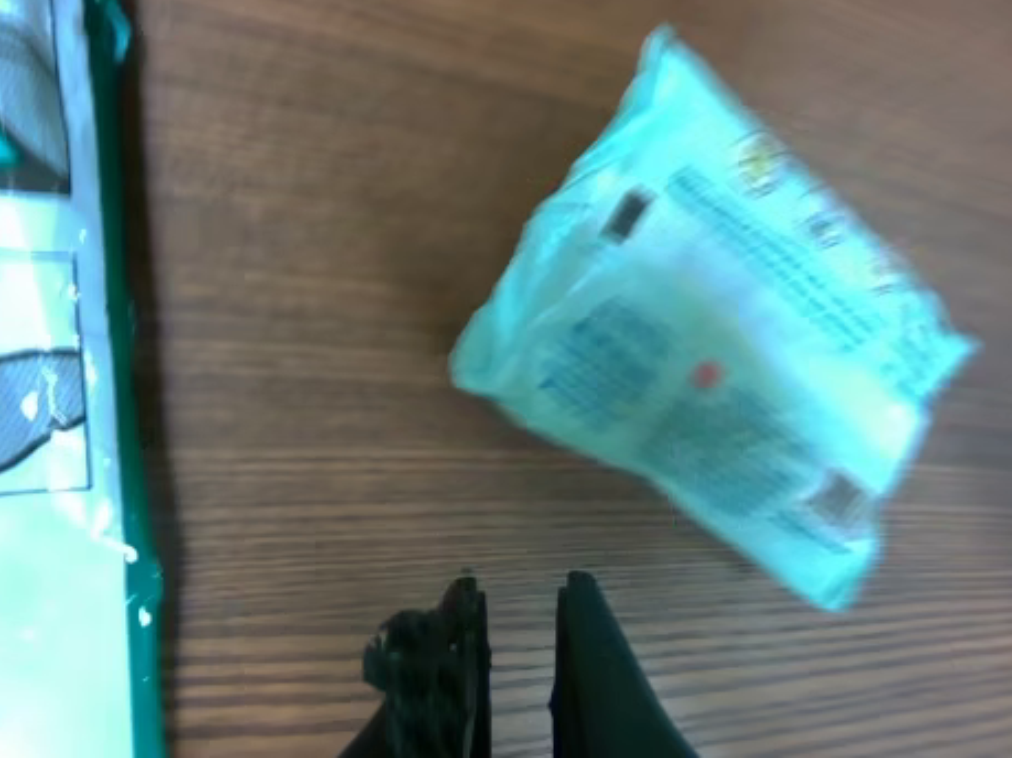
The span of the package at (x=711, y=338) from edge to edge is 7.2 centimeters.
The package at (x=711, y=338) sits 14.8 centimeters from the camera.
